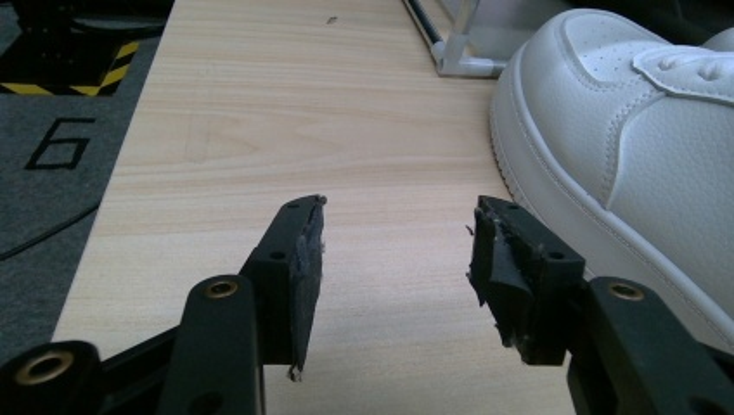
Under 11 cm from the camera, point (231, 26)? No
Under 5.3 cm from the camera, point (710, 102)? No
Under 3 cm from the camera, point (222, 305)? No
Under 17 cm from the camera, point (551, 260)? Yes
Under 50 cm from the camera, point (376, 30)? Yes
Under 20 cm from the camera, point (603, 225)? Yes
